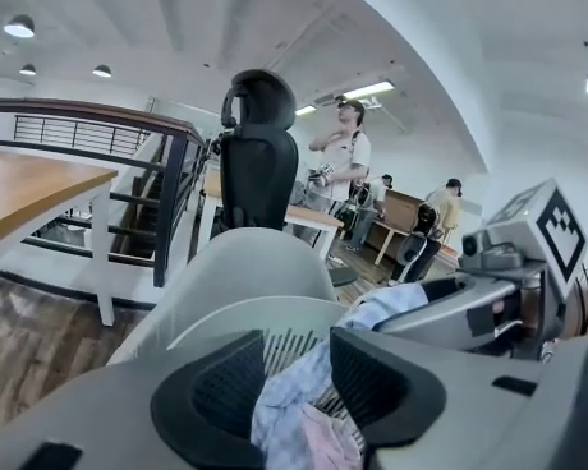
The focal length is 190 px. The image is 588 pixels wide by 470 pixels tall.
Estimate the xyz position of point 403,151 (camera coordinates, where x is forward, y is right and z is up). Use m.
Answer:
(3.488, 2.240, 1.741)

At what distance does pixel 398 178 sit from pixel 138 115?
13.424 ft

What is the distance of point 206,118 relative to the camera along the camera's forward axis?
5.170 meters

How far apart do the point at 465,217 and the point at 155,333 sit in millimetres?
3640

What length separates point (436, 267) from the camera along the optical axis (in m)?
2.424

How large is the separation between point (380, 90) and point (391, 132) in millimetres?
1446

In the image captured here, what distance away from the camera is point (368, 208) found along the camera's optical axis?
3286mm

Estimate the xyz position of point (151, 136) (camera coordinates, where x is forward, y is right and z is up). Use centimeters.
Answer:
(397.6, -362.2, 253.9)

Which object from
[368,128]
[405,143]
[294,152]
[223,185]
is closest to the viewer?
[294,152]

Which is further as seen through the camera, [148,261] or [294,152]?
[148,261]

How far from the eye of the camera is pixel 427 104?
8.311 ft

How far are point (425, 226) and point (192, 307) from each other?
2.792 m

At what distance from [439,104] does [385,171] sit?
2531mm

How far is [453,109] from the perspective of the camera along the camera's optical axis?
1309 mm

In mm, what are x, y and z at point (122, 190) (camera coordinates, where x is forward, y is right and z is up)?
(2966, -3305, 867)

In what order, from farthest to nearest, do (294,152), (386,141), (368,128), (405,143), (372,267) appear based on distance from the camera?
(368,128), (386,141), (405,143), (372,267), (294,152)

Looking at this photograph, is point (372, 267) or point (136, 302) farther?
point (372, 267)

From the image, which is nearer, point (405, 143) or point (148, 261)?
point (148, 261)

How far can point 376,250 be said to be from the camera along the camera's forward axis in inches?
150.52

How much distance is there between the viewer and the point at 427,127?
3.046 m

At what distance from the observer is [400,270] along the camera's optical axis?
2.503 m

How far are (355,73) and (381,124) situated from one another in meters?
1.380

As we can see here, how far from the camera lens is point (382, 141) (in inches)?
155.13
